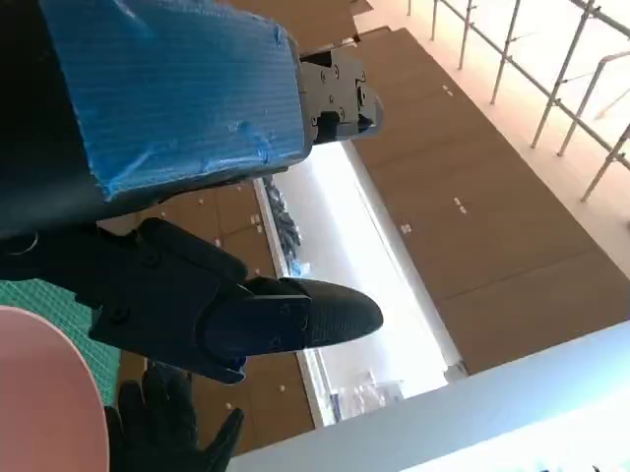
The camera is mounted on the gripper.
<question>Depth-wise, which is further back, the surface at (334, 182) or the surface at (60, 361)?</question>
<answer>the surface at (334, 182)</answer>
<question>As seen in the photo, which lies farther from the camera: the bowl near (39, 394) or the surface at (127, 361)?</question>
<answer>the surface at (127, 361)</answer>
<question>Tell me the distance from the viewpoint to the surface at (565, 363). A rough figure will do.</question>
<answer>0.9 m</answer>
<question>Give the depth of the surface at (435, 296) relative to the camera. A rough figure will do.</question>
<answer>1.9 m</answer>
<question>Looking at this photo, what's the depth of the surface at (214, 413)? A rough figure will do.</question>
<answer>1.7 m</answer>
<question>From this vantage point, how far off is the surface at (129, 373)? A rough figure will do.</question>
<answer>1.5 m</answer>
